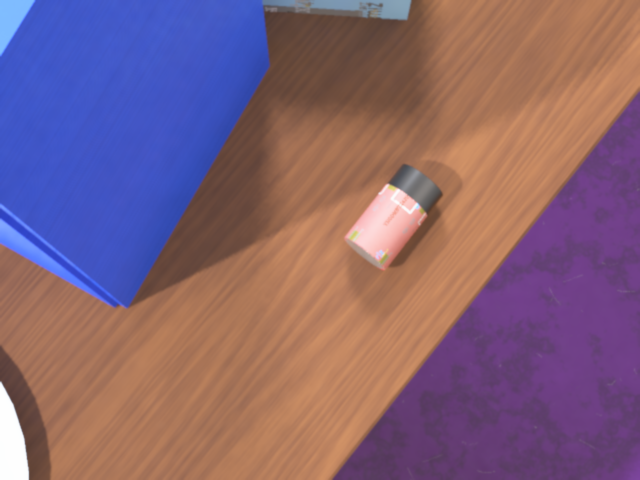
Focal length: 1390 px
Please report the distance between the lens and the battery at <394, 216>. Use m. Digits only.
0.866
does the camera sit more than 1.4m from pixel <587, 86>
No
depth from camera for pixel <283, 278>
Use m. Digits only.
0.893
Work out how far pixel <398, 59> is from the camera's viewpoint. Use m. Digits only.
0.916
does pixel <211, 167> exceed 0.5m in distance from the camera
Yes
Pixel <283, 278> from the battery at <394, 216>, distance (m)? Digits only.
0.085
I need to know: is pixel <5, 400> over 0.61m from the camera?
Yes
